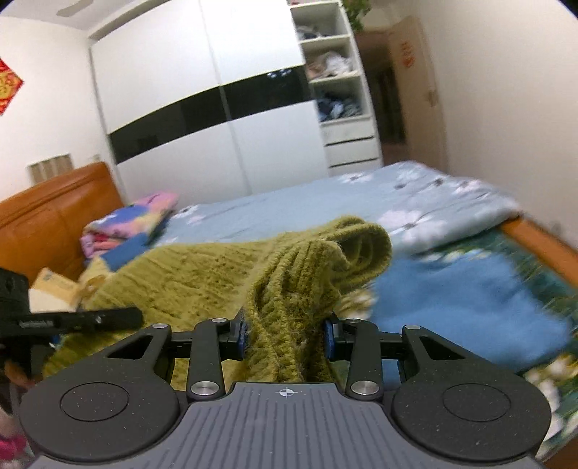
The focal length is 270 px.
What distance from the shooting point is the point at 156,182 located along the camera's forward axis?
2015mm

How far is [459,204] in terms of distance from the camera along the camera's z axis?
779 millimetres

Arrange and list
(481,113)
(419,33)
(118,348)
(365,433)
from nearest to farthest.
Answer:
(365,433) → (118,348) → (481,113) → (419,33)

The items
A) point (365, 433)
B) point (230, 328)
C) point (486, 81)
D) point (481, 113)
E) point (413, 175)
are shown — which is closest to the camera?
point (365, 433)

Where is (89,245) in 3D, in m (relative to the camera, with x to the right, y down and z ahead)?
(-1.154, -0.011, 1.283)

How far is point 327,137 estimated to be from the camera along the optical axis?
1.95 meters

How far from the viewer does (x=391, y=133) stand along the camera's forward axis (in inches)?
138.49

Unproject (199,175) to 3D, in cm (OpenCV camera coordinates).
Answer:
(-67.9, -56.1, 201.0)

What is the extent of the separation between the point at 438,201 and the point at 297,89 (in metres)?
1.41

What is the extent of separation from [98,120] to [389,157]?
359.9 cm

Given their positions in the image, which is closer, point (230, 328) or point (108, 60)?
point (230, 328)

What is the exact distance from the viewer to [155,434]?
0.04 m

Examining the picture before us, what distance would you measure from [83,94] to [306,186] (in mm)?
2057

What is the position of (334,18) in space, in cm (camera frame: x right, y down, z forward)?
(42.0, -199.4, 170.6)

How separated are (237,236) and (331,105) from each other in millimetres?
1515

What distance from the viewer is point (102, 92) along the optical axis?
166.8cm

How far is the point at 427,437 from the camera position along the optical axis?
0.04 m

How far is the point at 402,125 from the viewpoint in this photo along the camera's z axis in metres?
3.24

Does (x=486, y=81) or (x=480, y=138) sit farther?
(x=480, y=138)

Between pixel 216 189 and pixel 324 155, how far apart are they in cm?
87.5

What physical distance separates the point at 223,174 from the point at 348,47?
1.47 metres

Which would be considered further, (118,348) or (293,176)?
(293,176)

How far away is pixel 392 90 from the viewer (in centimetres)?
317.0
